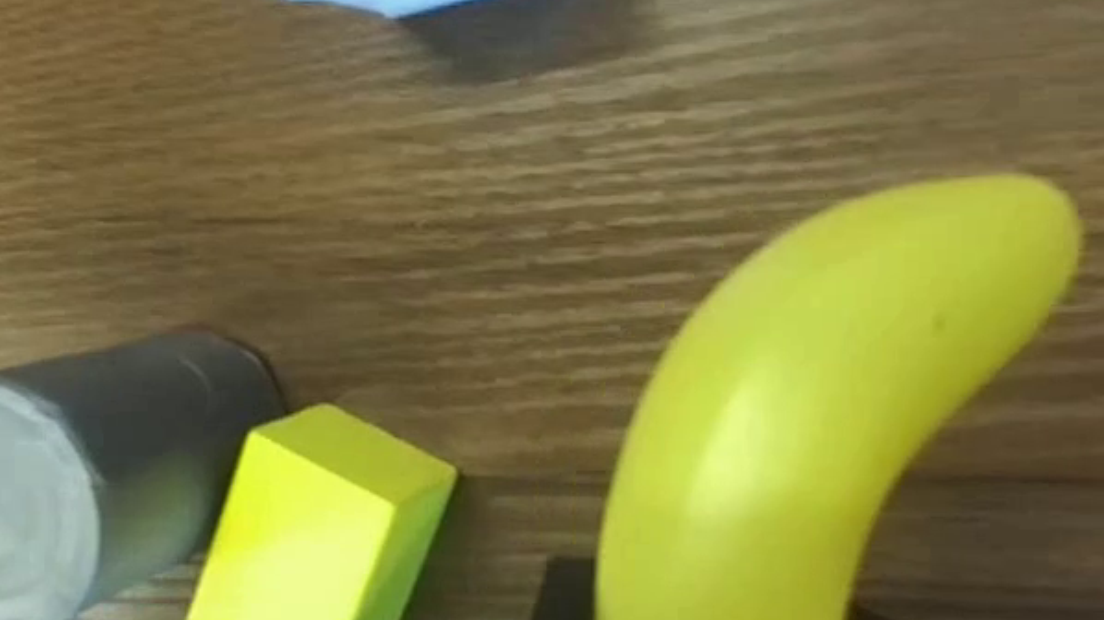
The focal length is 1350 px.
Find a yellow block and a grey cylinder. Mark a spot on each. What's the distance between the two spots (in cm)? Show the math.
Yellow block: pixel (288, 548), depth ≈ 23.5 cm
Grey cylinder: pixel (87, 471), depth ≈ 20.9 cm
Gap across the image ≈ 3.0 cm
Depth gap = 23.5 − 20.9 = 2.6 cm
Distance = √(gap across the image² + depth gap²) = √(3.0² + 2.6²) = 4.0 cm
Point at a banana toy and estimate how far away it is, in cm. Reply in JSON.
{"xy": [770, 447], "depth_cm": 14.0}
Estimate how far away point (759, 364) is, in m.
0.142
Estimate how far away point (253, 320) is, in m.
0.268
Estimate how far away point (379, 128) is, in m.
0.249
